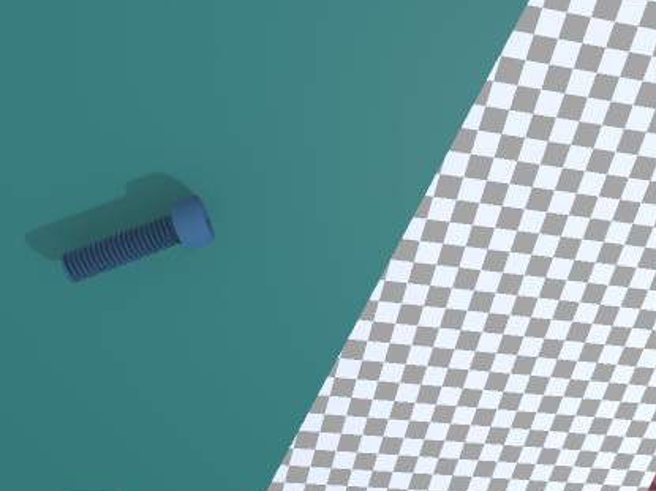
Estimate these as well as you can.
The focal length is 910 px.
[request] is the spot at pixel (x=234, y=360) more distant from the lens than the spot at pixel (x=384, y=2)
Yes or no?
[reply] Yes.
[request] What depth does the camera see the bolt near (x=143, y=240) at, in cm? A rough figure will do. Number only.
[reply] 27
[request] Tell me if the spot at pixel (x=24, y=463) is nearer to the camera than 10cm. Yes or no?
[reply] No.
[request] Need depth of the spot at pixel (x=16, y=89) from the camera. I need it in cm. A rough figure will do. Number only.
[reply] 25
[request] What distance separates the spot at pixel (x=644, y=174) from the camera, in cm? A rough figure will do. Number only.
[reply] 30
